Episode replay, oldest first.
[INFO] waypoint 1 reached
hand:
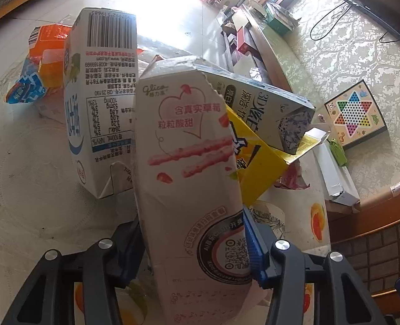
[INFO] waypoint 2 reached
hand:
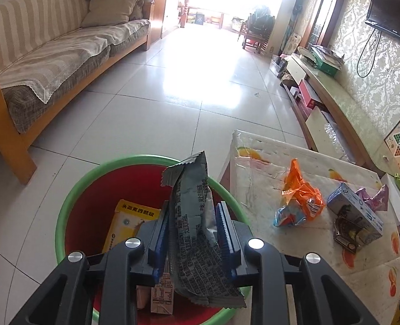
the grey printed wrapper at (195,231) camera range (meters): 0.103
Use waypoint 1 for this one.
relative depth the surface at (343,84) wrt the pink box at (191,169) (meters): 0.724
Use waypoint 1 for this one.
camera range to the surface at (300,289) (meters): 0.049
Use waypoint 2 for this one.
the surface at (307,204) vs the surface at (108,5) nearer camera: surface at (307,204)
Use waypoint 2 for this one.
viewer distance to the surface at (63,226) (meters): 0.177
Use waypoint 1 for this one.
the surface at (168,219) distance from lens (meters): 0.077
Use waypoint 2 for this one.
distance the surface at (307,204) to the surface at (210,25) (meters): 4.793
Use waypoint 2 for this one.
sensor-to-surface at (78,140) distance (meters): 0.854
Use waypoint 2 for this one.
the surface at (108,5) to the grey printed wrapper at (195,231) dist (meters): 1.976
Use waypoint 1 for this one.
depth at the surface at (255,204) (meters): 0.159
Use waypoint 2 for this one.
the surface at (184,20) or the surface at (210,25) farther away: surface at (210,25)
